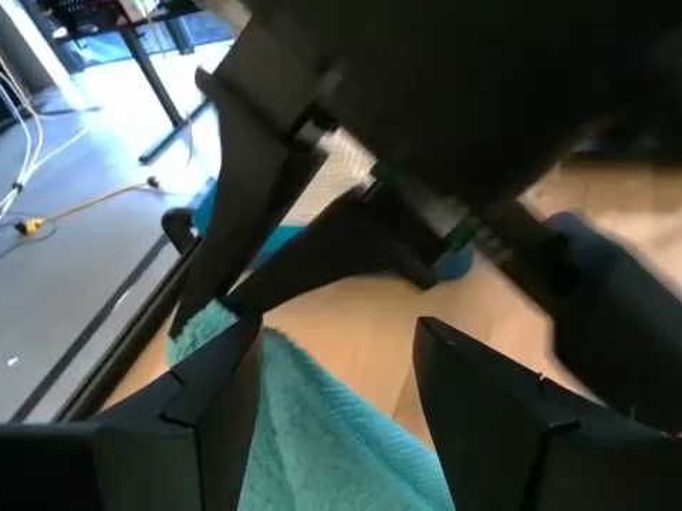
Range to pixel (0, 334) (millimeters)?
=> 1832 mm
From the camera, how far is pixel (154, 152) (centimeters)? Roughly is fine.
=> 261 cm
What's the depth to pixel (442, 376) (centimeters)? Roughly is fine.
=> 9 cm
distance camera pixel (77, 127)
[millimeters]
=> 3284 mm
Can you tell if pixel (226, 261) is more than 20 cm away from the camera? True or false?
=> False
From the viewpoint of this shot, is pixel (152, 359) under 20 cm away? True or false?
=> False
